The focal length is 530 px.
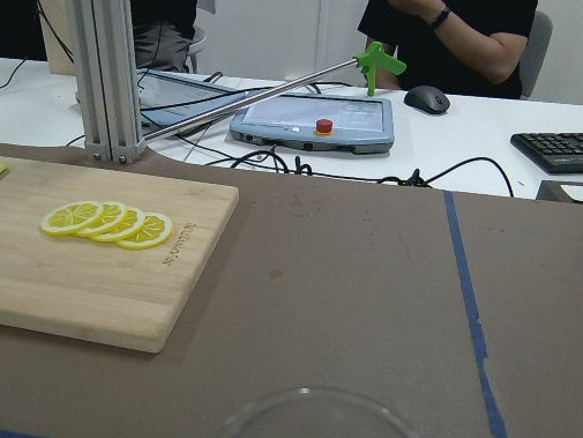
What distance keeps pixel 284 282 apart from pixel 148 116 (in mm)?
617

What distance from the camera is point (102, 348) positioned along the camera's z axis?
392 millimetres

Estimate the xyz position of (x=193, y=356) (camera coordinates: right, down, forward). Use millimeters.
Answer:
(-73, 102, 391)

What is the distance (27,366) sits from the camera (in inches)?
14.65

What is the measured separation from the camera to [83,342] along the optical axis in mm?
396

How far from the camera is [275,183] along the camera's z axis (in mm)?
629

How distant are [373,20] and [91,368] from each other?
4.964 feet

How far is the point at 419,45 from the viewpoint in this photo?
156.8 cm

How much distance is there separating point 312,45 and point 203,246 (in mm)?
2125

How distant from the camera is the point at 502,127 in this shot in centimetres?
110.1

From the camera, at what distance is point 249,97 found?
1.01 meters

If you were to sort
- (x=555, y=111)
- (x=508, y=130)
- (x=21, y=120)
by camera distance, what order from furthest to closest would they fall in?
(x=555, y=111) > (x=508, y=130) > (x=21, y=120)

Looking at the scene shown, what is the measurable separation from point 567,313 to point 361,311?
0.17 m

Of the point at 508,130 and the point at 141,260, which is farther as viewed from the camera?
the point at 508,130

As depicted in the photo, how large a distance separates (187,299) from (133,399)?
104mm

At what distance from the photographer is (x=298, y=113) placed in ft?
3.37

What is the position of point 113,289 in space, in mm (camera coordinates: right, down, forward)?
(-143, 57, 424)

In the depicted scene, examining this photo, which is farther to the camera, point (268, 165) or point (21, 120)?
point (21, 120)

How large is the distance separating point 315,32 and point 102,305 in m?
2.21

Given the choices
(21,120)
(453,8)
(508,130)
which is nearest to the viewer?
(21,120)

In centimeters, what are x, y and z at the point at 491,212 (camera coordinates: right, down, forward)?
(21.9, -0.8, 59.8)

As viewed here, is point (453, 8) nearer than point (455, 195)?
No

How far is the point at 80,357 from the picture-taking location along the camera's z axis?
1.260 ft
